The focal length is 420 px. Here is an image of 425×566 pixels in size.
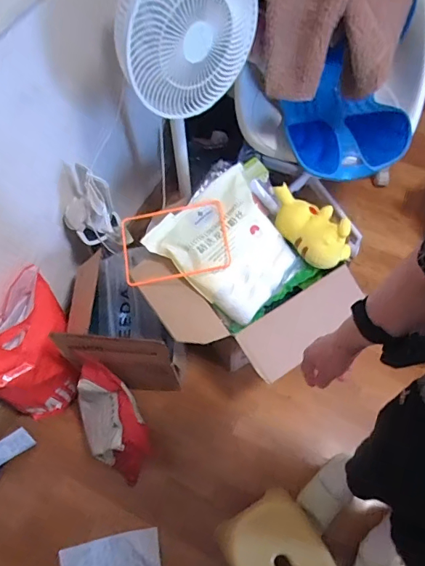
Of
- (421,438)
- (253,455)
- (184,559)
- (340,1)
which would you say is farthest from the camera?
(253,455)

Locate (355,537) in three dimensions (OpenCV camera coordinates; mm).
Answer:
(367, 653, 996)

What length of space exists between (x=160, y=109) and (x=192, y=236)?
0.287m

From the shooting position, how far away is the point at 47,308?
1075mm

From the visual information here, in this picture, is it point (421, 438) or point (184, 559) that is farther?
point (184, 559)

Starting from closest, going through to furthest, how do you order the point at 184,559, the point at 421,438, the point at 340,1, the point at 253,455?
the point at 421,438, the point at 340,1, the point at 184,559, the point at 253,455

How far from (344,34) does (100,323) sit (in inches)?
34.30

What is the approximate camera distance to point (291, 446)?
3.869ft

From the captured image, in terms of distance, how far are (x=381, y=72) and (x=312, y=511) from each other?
106.4 centimetres

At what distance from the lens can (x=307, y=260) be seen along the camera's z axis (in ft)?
3.492

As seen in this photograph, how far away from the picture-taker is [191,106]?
959 mm

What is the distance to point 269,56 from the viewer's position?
103.0 cm

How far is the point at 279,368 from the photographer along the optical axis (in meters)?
0.986

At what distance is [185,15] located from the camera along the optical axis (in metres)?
0.814

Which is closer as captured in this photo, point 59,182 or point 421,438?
point 421,438

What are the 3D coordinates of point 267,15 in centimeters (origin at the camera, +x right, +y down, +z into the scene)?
(12.4, -58.2, 99.9)

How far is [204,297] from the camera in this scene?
105.6 centimetres

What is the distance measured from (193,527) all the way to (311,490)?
0.332m

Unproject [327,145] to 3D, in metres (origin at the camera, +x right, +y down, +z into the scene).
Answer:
(0.305, -0.358, 1.150)

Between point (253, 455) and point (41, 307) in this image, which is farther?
point (253, 455)

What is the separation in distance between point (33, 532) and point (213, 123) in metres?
1.358

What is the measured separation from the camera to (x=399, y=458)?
2.553 feet

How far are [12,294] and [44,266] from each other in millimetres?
121
